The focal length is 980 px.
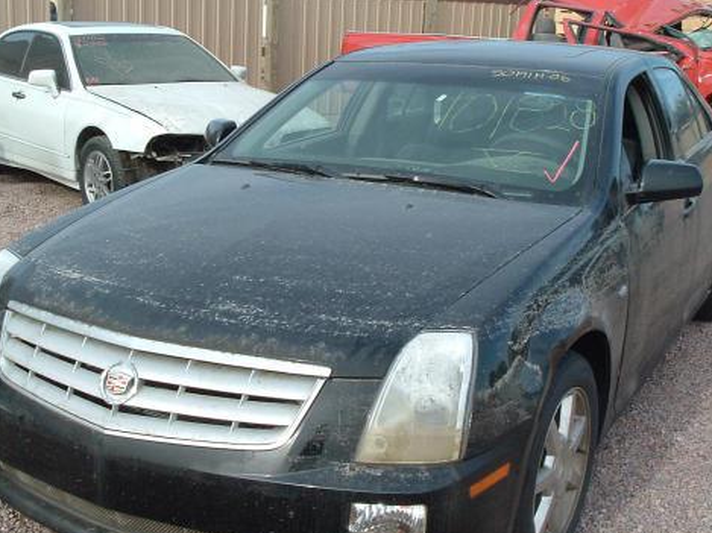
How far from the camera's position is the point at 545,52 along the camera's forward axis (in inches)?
172

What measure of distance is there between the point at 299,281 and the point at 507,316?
593 millimetres

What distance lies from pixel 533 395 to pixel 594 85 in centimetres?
170

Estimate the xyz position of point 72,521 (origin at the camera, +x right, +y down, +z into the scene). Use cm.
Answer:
(-78, 70, 269)

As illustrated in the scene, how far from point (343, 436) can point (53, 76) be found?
249 inches

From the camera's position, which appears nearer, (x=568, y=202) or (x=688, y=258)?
(x=568, y=202)

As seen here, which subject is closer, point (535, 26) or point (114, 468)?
point (114, 468)

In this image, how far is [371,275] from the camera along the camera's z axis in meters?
2.84

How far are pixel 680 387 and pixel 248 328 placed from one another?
2.91m

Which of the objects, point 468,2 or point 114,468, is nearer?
point 114,468

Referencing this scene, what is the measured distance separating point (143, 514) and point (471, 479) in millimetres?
855

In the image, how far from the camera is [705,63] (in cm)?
1089

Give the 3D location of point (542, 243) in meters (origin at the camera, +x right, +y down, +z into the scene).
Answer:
(0.59, -0.07, 3.08)

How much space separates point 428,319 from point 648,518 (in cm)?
141

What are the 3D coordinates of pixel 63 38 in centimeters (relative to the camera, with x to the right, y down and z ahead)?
(-250, -195, 835)

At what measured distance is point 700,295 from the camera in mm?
4946

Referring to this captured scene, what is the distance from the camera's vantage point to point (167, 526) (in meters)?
2.56

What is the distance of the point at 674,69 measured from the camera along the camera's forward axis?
5025mm

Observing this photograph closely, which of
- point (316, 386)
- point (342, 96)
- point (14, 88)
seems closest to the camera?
point (316, 386)

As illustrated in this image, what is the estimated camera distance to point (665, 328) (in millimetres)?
4150

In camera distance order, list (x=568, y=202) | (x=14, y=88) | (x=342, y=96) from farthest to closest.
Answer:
(x=14, y=88) > (x=342, y=96) > (x=568, y=202)

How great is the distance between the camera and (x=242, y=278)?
2.80m

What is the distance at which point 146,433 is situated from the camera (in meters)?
2.52
